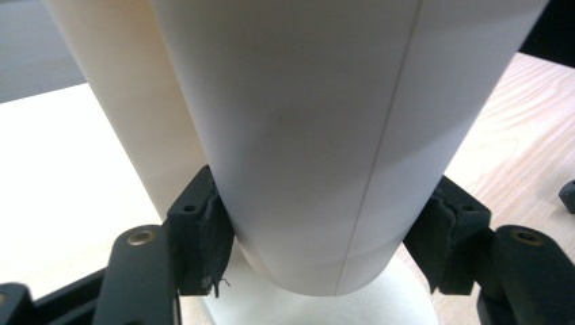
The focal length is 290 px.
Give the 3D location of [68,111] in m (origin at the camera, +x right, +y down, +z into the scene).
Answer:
(-0.240, -0.056, 0.321)

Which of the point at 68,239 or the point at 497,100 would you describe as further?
the point at 497,100

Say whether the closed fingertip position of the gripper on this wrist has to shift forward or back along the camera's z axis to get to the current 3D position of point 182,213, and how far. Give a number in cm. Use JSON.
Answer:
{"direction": "back", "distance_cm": 4.3}

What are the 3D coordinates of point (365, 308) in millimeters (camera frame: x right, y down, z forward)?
(41, 76, 152)

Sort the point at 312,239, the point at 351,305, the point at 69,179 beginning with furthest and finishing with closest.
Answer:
the point at 69,179, the point at 351,305, the point at 312,239

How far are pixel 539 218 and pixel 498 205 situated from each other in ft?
0.078

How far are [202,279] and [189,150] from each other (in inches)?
2.48

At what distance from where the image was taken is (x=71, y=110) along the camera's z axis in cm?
32.2

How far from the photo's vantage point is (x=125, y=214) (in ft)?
0.689

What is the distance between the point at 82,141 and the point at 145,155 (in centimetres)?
21.2

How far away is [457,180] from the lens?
0.730 ft

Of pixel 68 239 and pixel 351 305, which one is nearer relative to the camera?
pixel 351 305

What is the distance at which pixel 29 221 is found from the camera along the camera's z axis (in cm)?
20.8

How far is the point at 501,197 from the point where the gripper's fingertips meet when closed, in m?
0.175

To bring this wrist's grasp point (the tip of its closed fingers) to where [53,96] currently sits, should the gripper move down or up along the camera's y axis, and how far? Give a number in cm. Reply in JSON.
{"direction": "up", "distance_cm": 8.5}

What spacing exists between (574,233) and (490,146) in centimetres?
8.8

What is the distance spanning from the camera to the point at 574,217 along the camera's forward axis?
0.640 ft

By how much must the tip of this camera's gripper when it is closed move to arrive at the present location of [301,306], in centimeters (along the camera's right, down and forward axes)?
(-0.2, 7.0, 4.3)

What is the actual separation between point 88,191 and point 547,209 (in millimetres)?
336

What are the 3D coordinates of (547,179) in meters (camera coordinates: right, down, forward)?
(0.198, 0.013, 0.221)

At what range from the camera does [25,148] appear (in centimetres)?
27.4

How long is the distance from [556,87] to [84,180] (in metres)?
0.483

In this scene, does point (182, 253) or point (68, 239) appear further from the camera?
point (68, 239)

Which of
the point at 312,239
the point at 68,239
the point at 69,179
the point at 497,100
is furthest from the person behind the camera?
the point at 497,100

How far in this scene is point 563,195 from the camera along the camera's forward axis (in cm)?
19.3

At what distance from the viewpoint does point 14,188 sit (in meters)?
0.234

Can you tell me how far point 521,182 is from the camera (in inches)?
8.66
